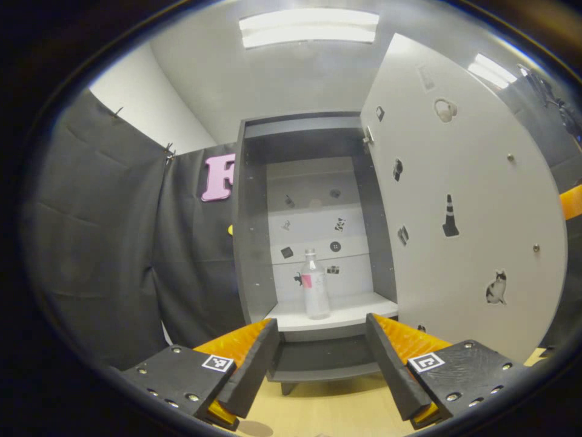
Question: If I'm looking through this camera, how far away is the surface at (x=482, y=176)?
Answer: 12.2 centimetres.

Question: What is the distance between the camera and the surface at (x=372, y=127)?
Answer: 41.5 centimetres.

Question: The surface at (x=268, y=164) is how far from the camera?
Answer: 83.5 centimetres.

